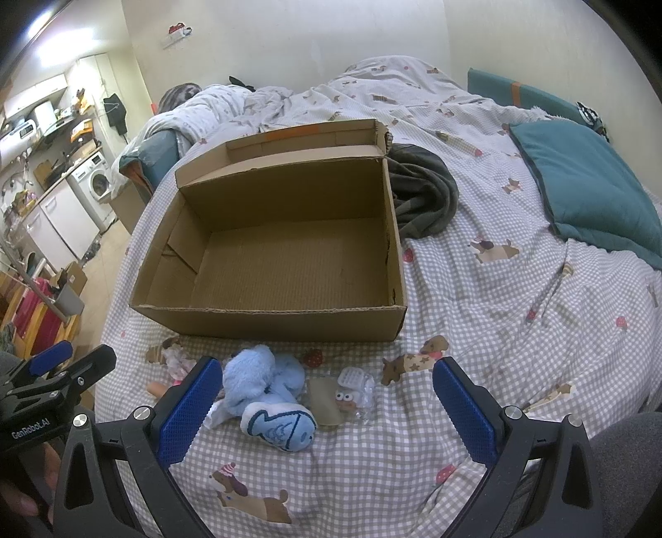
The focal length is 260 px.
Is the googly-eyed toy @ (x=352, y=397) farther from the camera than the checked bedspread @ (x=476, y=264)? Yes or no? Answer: no
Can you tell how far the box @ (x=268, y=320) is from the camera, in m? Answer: ~0.212 meters
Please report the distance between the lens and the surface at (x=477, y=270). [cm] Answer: ~28.6 centimeters
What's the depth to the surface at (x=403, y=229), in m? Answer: ~0.333 meters
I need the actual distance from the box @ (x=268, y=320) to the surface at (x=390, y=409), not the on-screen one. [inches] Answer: ~5.1 inches
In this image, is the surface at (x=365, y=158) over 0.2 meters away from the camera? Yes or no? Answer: yes
